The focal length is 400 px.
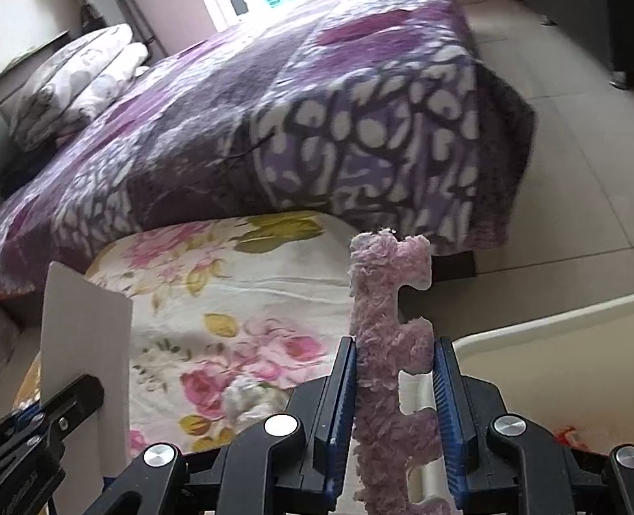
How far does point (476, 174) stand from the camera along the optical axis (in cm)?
43.5

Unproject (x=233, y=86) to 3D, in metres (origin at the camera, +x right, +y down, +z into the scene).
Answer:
(-0.156, -0.293, 0.646)

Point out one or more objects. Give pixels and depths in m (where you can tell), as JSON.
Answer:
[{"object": "fuzzy pink comb-shaped strip", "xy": [397, 413]}, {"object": "crumpled white tissue", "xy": [245, 399], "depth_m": 0.276}]

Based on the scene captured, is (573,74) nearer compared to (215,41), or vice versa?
(573,74)

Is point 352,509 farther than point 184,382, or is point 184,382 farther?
point 184,382

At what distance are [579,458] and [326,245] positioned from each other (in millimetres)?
384

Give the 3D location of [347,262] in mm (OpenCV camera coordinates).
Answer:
(33, 5, 425)

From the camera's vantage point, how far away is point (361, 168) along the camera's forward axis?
18.18 inches

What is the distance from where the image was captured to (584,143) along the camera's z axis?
0.722 meters

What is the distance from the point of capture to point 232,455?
7.2cm

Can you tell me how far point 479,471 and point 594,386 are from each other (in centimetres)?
28.3

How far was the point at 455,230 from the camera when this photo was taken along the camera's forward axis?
443 mm

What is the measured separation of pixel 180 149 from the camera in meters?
0.560

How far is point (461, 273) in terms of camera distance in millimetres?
621

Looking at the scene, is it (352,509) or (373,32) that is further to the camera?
(373,32)

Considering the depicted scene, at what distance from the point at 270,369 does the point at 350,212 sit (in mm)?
242

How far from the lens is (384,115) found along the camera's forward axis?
431 millimetres

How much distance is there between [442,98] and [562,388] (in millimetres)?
327
